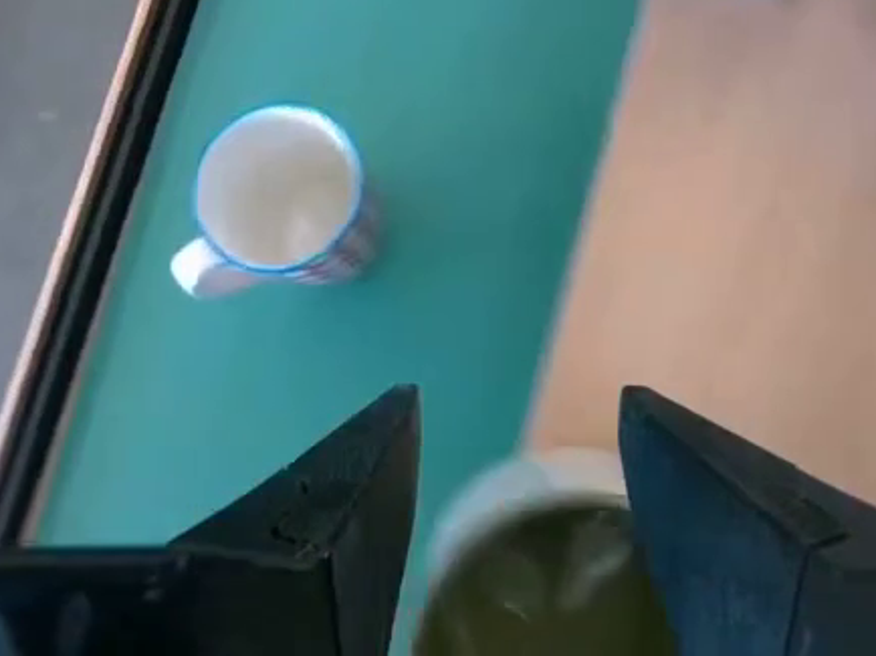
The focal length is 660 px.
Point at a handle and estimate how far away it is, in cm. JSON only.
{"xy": [210, 279], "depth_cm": 32.1}
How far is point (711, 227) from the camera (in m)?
0.247
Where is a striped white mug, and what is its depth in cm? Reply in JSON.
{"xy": [283, 204], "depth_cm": 33.4}
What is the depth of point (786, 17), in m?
0.249
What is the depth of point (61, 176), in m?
1.316
